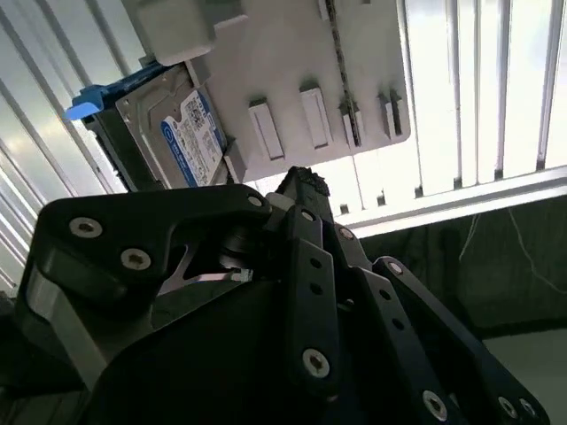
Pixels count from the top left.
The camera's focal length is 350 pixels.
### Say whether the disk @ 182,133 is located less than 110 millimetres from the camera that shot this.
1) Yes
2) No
2

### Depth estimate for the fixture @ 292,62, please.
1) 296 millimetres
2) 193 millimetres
1

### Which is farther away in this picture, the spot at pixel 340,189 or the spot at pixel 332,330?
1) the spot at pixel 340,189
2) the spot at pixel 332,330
1

